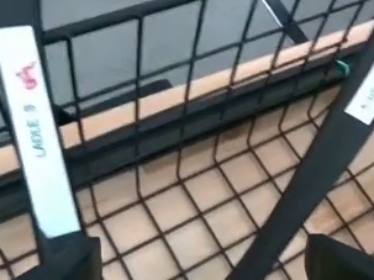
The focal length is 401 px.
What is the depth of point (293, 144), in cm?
28.1
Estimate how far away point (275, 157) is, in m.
0.275
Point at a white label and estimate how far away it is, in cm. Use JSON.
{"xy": [32, 144], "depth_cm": 13.0}
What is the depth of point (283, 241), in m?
0.194
